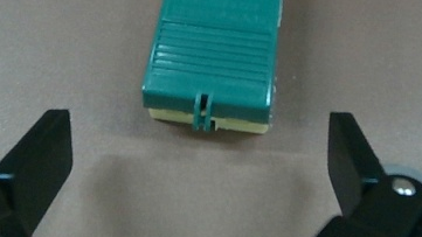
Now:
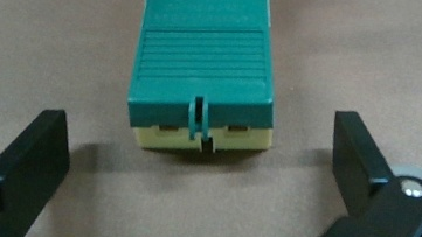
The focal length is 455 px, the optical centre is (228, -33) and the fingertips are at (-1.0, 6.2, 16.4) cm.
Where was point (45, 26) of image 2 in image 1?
out of view
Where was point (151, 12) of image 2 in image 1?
[169, 2]
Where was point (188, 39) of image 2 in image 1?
[201, 34]
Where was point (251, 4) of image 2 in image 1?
[264, 3]
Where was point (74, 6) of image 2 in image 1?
out of view
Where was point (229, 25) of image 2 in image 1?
[240, 24]
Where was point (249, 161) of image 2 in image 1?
[249, 142]
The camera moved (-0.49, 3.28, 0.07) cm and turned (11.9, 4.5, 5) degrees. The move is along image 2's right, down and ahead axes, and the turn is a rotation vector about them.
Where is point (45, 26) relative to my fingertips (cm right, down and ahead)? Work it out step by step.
In image 1: out of view, so can't triangulate
Depth ≈ 19.1 cm
Right of the camera = (x - centre x) * depth / focal length = (45 - 228) * 19.1 / 455 = -7.7 cm
Down from the camera = (y - centre y) * depth / focal length = (26 - (-33)) * 19.1 / 455 = 2.5 cm
From the fingertips = (right, down, depth) - fingertips = (-7.7, 2.5, 19.1) - (-1.0, 6.2, 16.4) = (-6.7, -3.7, 2.7) cm
Would closing now pinch that exact spot? no
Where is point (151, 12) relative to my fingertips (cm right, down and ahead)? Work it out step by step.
In image 1: (169, 2)
Lens distortion: small
Corrected for the turn = (169, 2) rotated by (-11.9, -4.5, -5) degrees = (137, 108)
Shift in y = 108 - 12 = 96 px
Pixels from centre = 108 - (-33) = 141 px
Depth = (focal length * move down - pixels from centre * move ahead) / shift = (455 * 3.28 - 141 * 0.07) / 96 = (1492.4 - 9.87) / 96 = 1482.53 / 96 = 15.4 cm
Right of the camera = (x - centre x) * depth / focal length = (151 - 228) * 15.4 / 455 = -2.6 cm
Down from the camera = (y - centre y) * depth / focal length = (12 - (-33)) * 15.4 / 455 = 1.5 cm
From the fingertips = (right, down, depth) - fingertips = (-2.6, 1.5, 15.4) - (-1.0, 6.2, 16.4) = (-1.6, -4.7, -1.0) cm
Would closing now pinch that exact spot? no
